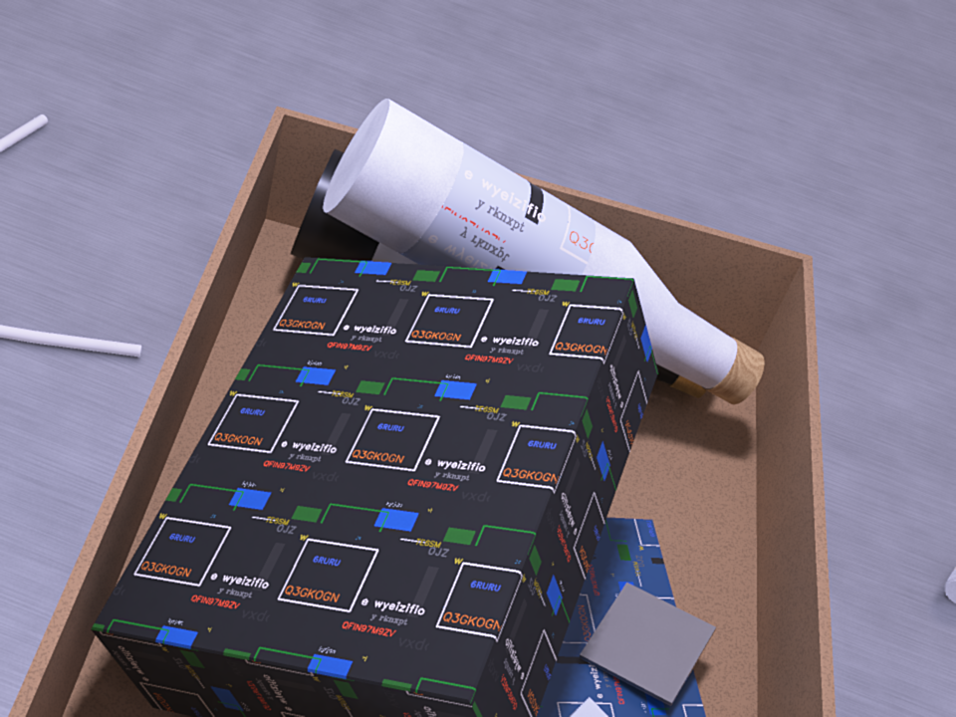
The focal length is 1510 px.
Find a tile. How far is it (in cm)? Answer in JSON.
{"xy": [648, 643], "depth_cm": 66.8}
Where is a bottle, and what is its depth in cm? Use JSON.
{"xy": [514, 230], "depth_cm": 69.3}
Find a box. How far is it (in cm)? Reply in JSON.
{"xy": [390, 498], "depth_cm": 57.3}
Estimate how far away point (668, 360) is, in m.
0.75
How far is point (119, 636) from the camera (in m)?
0.56
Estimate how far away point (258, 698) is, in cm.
56.3
